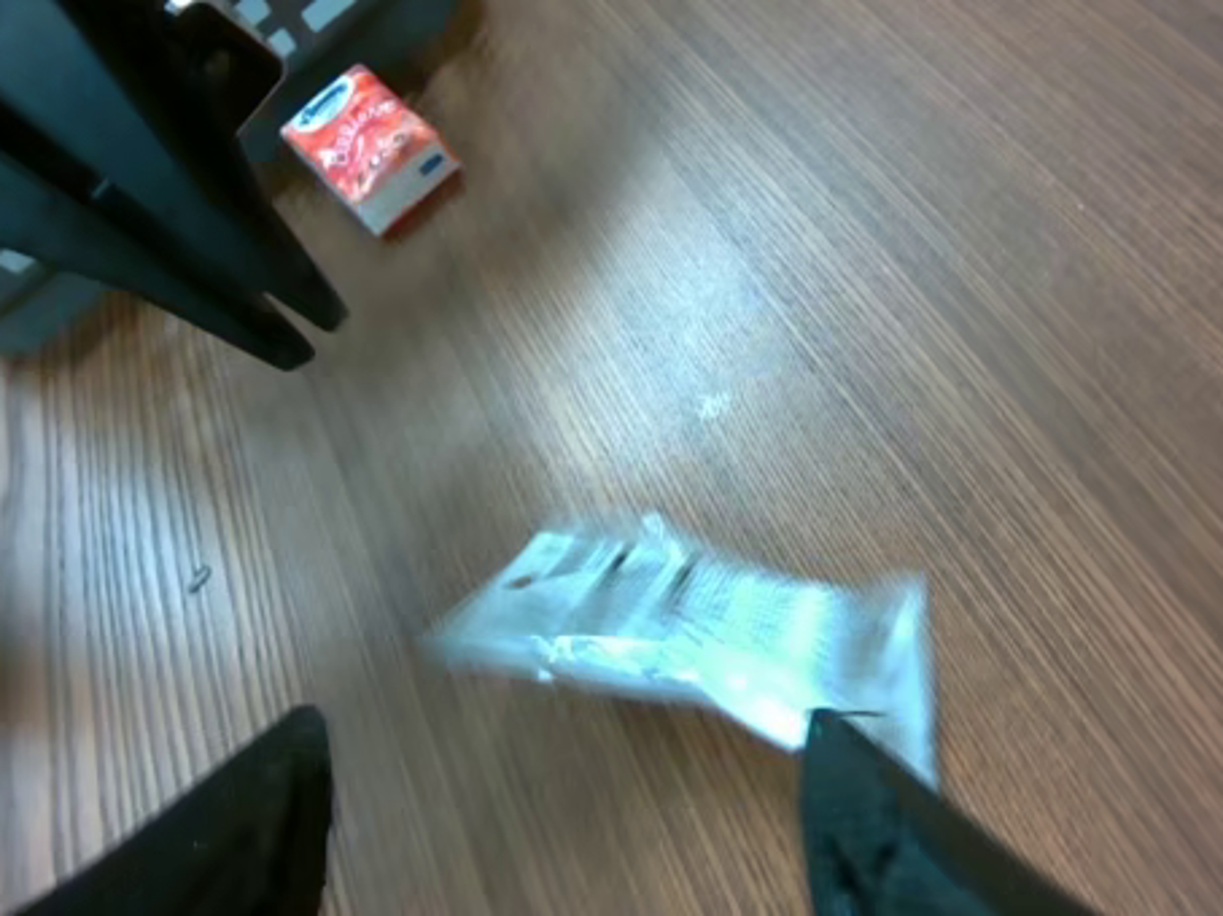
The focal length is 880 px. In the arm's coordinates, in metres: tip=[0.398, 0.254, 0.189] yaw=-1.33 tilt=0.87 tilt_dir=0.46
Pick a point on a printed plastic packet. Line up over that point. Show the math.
Printed plastic packet: pixel (696, 631)
Spot straight below the gripper: (728, 789)
Offset right in the image ≈ -0.007 m
Offset up in the image ≈ 0.048 m
Image right, in the arm's axes = (cos(yaw), sin(yaw)) = (cos(-1.33), sin(-1.33)) = (0.238, -0.971)
Image up, in the arm's axes = (-sin(yaw), cos(yaw)) = (0.971, 0.238)
Move = offset right × image right + offset up × image up = -0.007 × (0.238, -0.971) + 0.048 × (0.971, 0.238) = (0.045, 0.018) m
New position = tip + move = (0.398, 0.254) + (0.045, 0.018) = (0.443, 0.272) m
Distance to move = √(0.045² + 0.018²) = 0.048 m
Already lined up (within 0.02 m)? 0.048 ≥ 0.02, so no
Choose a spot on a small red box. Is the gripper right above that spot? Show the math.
Small red box: pixel (365, 146)
Spot straight below the gripper: (728, 789)
Offset right in the image ≈ -0.141 m
Offset up in the image ≈ 0.265 m
Image right, in the arm's axes = (cos(yaw), sin(yaw)) = (cos(-1.33), sin(-1.33)) = (0.238, -0.971)
Image up, in the arm's axes = (-sin(yaw), cos(yaw)) = (0.971, 0.238)
Move = offset right × image right + offset up × image up = -0.141 × (0.238, -0.971) + 0.265 × (0.971, 0.238) = (0.224, 0.200) m
New position = tip + move = (0.398, 0.254) + (0.224, 0.200) = (0.622, 0.454) m
Distance to move = √(0.224² + 0.200²) = 0.300 m
Lined up (within 0.02 m)? 0.300 ≥ 0.02, so no
